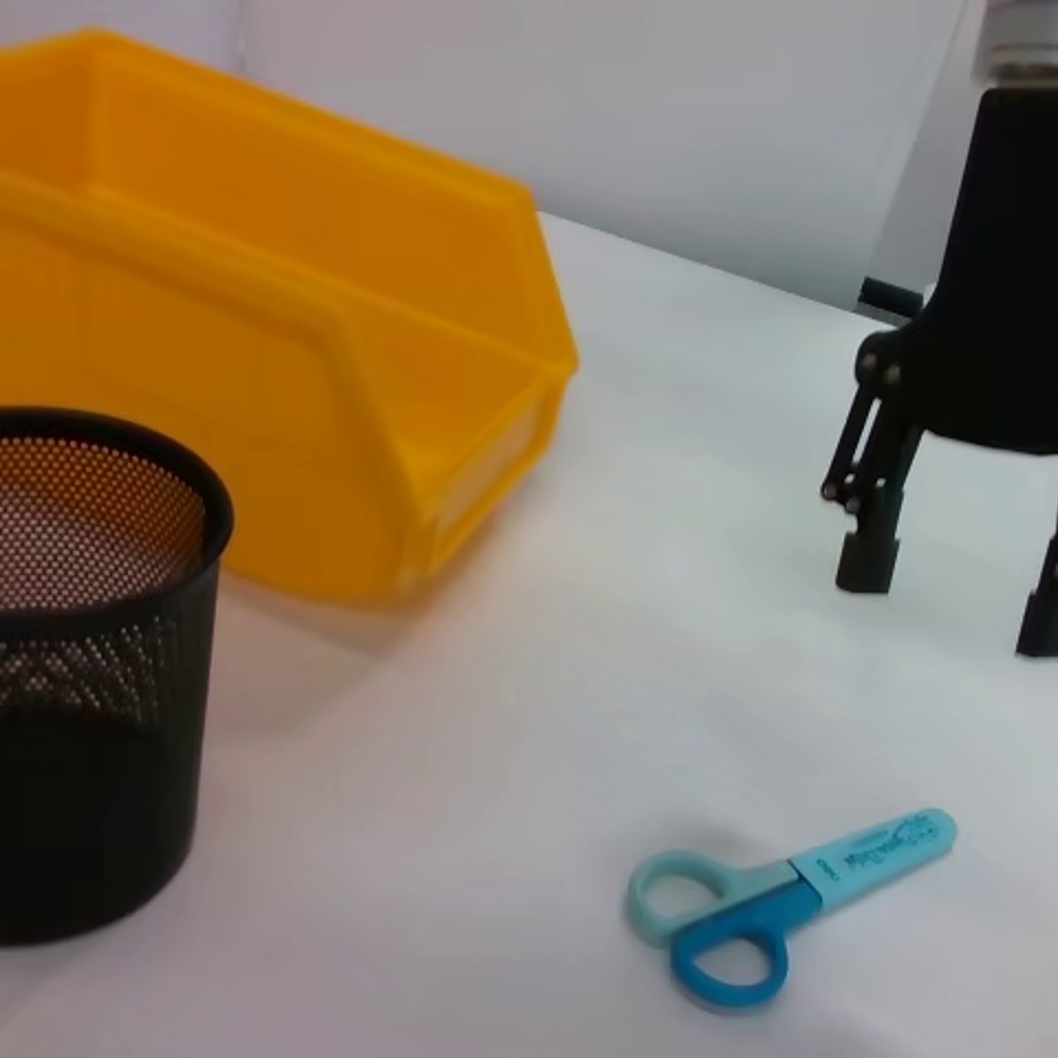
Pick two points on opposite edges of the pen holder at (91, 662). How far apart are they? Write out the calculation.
Actual span ≈ 12.4 cm
Opposite edges: (116, 419), (116, 920)
Span in pixels = 920 − 419 = 501 px
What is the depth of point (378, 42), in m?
0.806
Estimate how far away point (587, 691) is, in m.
0.459
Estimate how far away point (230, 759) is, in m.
0.393
